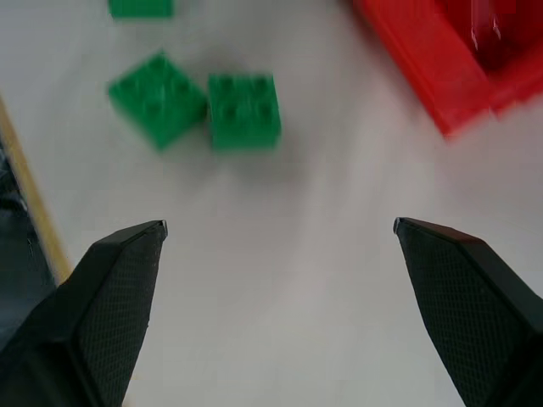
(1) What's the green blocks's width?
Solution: 32mm
